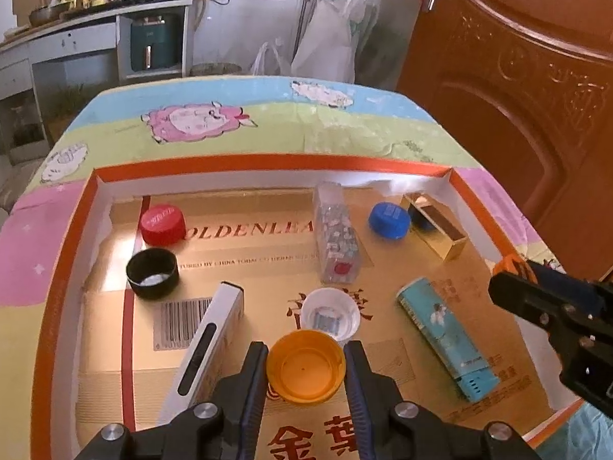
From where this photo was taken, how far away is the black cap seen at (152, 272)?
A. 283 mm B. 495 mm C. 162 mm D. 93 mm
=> C
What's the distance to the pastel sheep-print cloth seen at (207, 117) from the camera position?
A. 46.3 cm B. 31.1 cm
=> B
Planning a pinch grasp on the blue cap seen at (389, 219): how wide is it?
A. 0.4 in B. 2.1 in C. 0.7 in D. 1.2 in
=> D
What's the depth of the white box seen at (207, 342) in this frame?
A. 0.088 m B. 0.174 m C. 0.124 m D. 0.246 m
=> C
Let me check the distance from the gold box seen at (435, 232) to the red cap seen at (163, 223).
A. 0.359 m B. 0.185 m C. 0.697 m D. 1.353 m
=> B
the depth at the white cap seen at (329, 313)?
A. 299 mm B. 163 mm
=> B
